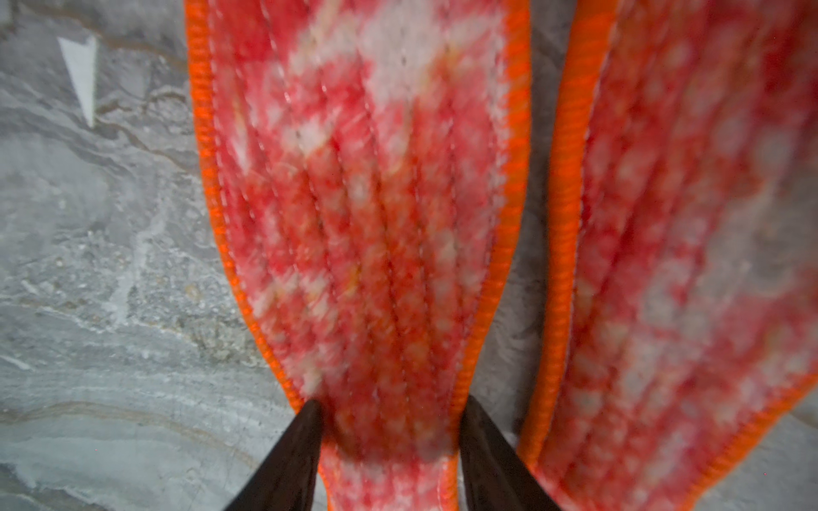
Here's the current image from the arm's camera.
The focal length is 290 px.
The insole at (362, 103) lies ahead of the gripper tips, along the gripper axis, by 0.7 centimetres.
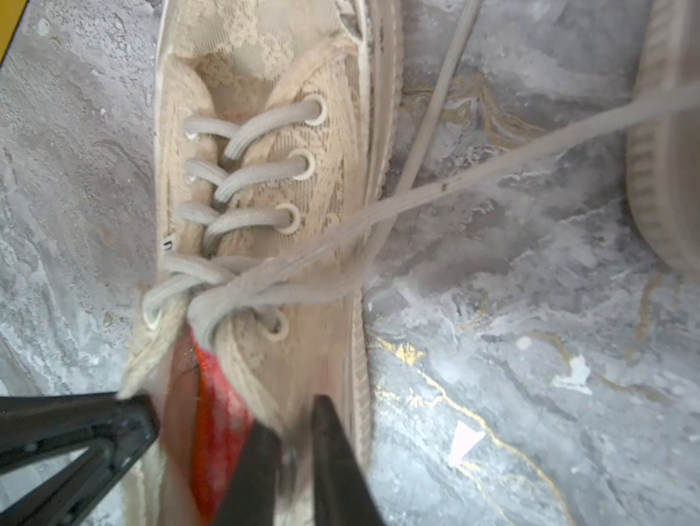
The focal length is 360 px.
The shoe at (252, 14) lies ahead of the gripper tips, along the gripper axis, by 7.9 centimetres.
